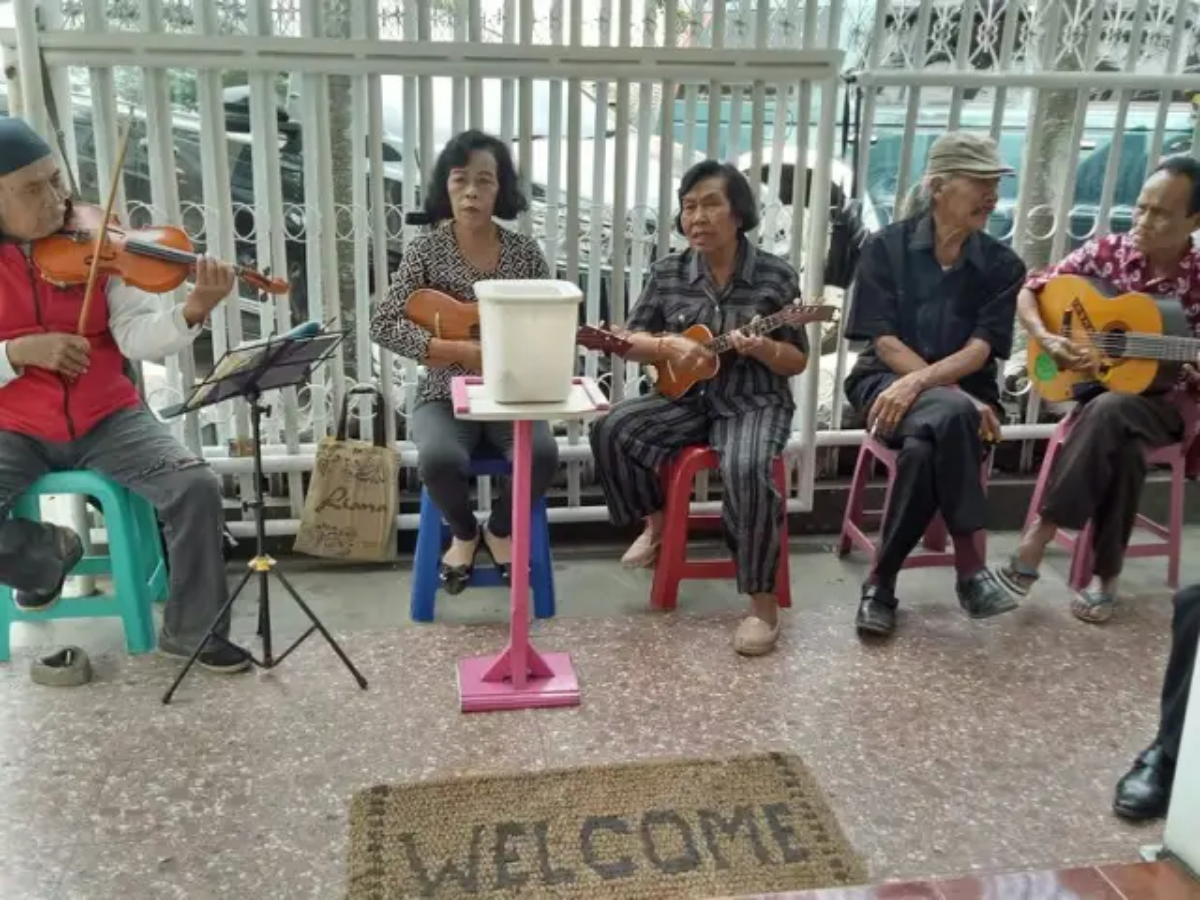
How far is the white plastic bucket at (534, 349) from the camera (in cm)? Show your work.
Edge pixels: (528, 279), (528, 403)
Real size ~ 25.6 cm
Apparent size = 403 - 279 = 124 px
Focal length ~ 1100 px
Distance from the camera = focal length * real size / apparent size = 1100 * 25.6 / 124 = 227.1 cm
